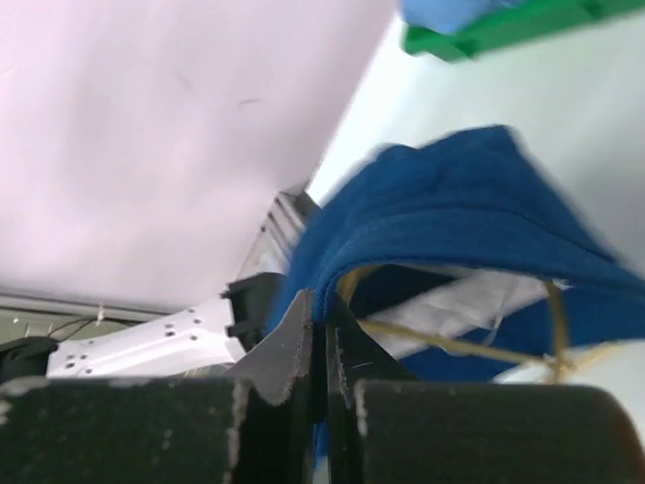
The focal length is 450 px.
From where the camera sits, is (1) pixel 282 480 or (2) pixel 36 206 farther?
(2) pixel 36 206

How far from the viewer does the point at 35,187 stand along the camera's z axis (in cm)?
61.5

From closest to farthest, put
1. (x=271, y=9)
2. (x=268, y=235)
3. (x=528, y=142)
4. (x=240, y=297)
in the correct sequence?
(x=528, y=142) < (x=240, y=297) < (x=271, y=9) < (x=268, y=235)

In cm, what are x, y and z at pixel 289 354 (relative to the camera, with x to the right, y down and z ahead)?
(-0.7, 2.3, 9.1)

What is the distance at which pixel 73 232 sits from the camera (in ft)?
2.198

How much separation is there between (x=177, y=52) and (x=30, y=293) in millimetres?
442

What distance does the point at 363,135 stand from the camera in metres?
0.618

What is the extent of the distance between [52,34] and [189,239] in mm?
344

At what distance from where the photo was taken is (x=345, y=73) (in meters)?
0.692

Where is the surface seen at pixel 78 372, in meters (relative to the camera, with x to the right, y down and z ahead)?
(-0.242, 0.129, 0.433)

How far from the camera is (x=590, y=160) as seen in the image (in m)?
0.352

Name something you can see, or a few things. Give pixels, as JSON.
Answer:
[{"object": "blue fabric", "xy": [467, 202]}]

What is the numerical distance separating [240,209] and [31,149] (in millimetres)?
309

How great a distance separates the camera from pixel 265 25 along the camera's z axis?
615 millimetres

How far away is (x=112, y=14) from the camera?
543 mm

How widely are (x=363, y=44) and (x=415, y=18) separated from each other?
25.2 centimetres

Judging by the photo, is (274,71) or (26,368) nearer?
(26,368)

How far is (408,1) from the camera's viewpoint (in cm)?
43.9
